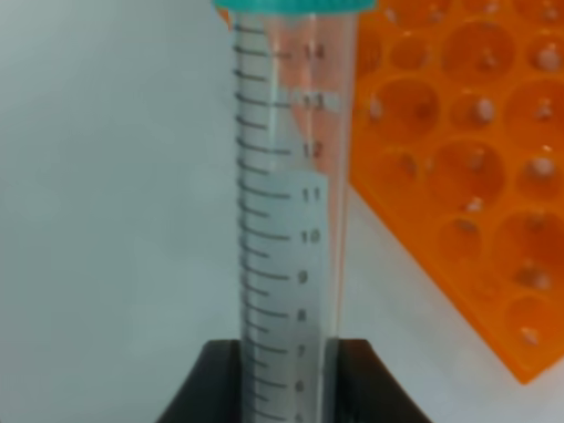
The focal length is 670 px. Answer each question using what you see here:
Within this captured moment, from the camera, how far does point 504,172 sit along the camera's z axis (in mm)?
254

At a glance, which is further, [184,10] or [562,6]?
[184,10]

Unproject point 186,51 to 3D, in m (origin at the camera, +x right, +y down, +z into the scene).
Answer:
(-0.053, -0.089, 0.377)

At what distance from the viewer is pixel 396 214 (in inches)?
10.09

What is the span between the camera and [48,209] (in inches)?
14.65

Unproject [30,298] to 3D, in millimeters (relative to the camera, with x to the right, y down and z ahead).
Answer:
(-134, 46, 358)

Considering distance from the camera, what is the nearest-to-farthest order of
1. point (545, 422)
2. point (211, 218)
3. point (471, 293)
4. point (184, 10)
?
point (545, 422), point (471, 293), point (211, 218), point (184, 10)

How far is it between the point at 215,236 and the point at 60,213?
9.4 centimetres

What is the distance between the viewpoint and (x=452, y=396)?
0.28m

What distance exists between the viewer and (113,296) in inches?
13.55

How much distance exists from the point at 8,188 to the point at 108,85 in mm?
82

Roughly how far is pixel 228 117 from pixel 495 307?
171 mm

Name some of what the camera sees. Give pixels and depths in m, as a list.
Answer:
- rack [485, 150]: 0.259 m

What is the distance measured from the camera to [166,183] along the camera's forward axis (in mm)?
356

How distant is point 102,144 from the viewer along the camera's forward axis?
0.38 meters

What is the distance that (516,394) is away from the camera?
105 millimetres

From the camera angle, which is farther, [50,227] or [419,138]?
[50,227]

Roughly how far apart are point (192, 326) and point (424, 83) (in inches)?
6.19
